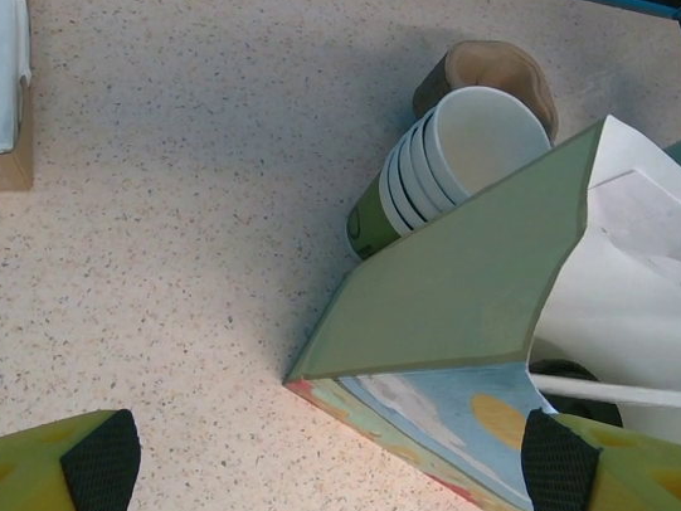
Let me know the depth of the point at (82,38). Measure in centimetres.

39.8 cm, roughly.

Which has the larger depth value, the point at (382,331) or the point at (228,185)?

The point at (228,185) is more distant.

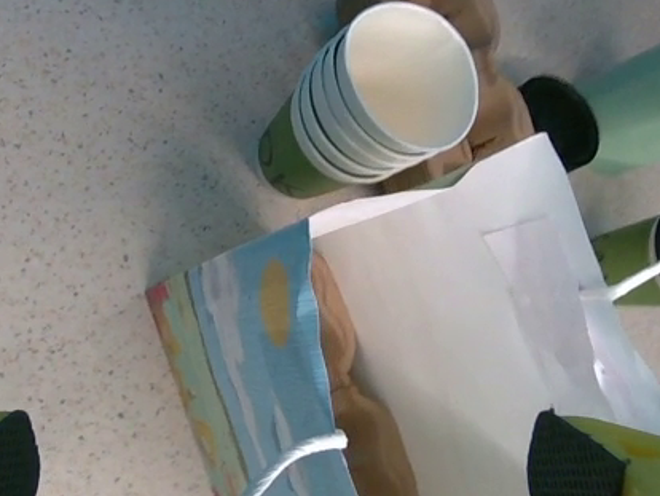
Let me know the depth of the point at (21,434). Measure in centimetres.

8.6 cm, roughly.

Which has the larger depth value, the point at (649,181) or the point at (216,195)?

The point at (649,181) is more distant.

